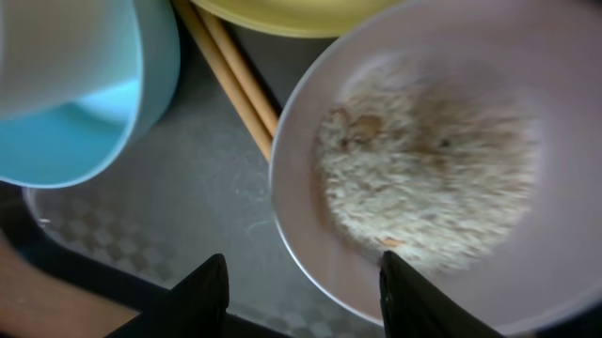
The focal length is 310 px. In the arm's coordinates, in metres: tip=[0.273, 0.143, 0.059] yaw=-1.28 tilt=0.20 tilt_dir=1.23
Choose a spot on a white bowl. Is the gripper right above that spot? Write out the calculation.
White bowl: at (300, 225)
Spot straight below the gripper: (319, 197)
Offset right in the image ~ -0.008 m
Offset up in the image ~ -0.011 m
Image right, in the arm's axes = (cos(yaw), sin(yaw)) = (cos(-1.28), sin(-1.28)) = (0.287, -0.958)
Image up, in the arm's axes = (-sin(yaw), cos(yaw)) = (0.958, 0.287)
Move = offset right * image right + offset up * image up = -0.008 * (0.287, -0.958) + (-0.011) * (0.958, 0.287) = (-0.013, 0.005) m
Target = tip + move = (0.273, 0.143) + (-0.013, 0.005) = (0.260, 0.148) m
Distance to move = sqrt((-0.013)**2 + 0.005**2) = 0.014 m
Lined up (within 0.02 m)? 0.014 < 0.02, so yes
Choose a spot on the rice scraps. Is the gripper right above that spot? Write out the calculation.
Rice scraps: at (428, 174)
Spot straight below the gripper: (319, 197)
Offset right in the image ~ 0.052 m
Offset up in the image ~ 0.015 m
Image right, in the arm's axes = (cos(yaw), sin(yaw)) = (cos(-1.28), sin(-1.28)) = (0.287, -0.958)
Image up, in the arm's axes = (-sin(yaw), cos(yaw)) = (0.958, 0.287)
Move = offset right * image right + offset up * image up = 0.052 * (0.287, -0.958) + 0.015 * (0.958, 0.287) = (0.029, -0.046) m
Target = tip + move = (0.273, 0.143) + (0.029, -0.046) = (0.302, 0.097) m
Distance to move = sqrt(0.029**2 + (-0.046)**2) = 0.054 m
Lined up (within 0.02 m)? 0.054 >= 0.02, so no
